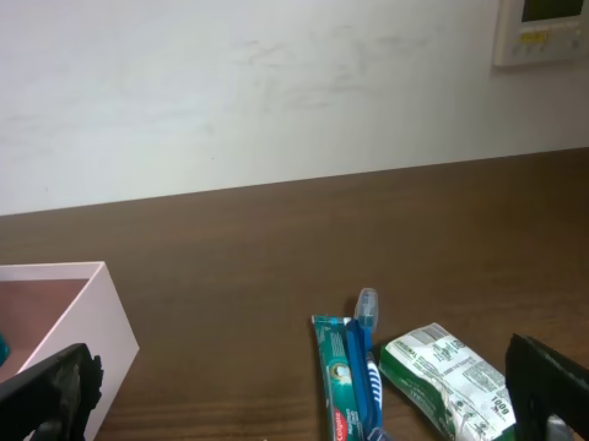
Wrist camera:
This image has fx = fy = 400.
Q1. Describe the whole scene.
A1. A dark brown wooden surface holds a toothpaste, a blue toothbrush with a clear cap, and a green and white package with printed text. A pale pink open box sits at the left, and black gripper fingers show at both lower edges. Behind the surface is a white wall with part of a white device at the top right.

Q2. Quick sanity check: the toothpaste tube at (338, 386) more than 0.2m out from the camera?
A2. Yep.

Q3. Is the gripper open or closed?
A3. It is open.

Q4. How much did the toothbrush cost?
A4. The photo doesn't show what the toothbrush cost, so I can't tell.

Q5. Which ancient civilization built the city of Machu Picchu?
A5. The Inca

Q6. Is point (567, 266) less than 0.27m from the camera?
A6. Nope.

